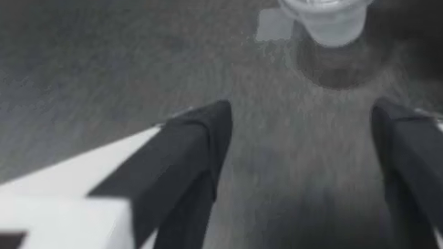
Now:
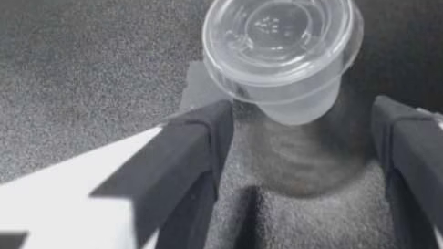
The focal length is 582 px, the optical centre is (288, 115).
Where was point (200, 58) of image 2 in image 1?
[269, 7]
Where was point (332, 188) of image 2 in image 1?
[364, 82]
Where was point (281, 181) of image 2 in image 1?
[330, 79]
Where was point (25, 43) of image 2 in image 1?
[140, 1]
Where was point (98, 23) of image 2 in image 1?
out of view
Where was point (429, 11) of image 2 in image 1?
out of view
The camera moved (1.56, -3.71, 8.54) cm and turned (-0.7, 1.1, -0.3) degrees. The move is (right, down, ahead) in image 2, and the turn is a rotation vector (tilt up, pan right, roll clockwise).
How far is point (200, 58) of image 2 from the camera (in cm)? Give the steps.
Same point in image 1: (269, 7)
Lens distortion: small
Without the rotation = (269, 7) rotated by (0.7, -1.1, 0.3) degrees = (258, -1)
Disparity in y = -1 − 58 = -59 px
Pixels from centre = -1 − 115 = -116 px
Depth = (focal length × move down − pixels from centre × move ahead) ÷ disparity = (582 × (-3.71) − (-116) × 8.54) ÷ (-59) = (-2159.22 − (-990.64)) ÷ (-59) = -1168.58 ÷ (-59) = 19.8 cm
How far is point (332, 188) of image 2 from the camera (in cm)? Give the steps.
Same point in image 1: (364, 82)
Lens distortion: small
Without the rotation = (364, 82) rotated by (0.7, -1.1, 0.3) degrees = (353, 75)
Disparity in y = 75 − 188 = -113 px
Pixels from centre = 75 − 115 = -40 px
Depth = (focal length × move down − pixels from centre × move ahead) ÷ disparity = (582 × (-3.71) − (-40) × 8.54) ÷ (-113) = (-2159.22 − (-341.6)) ÷ (-113) = -1817.62 ÷ (-113) = 16.1 cm
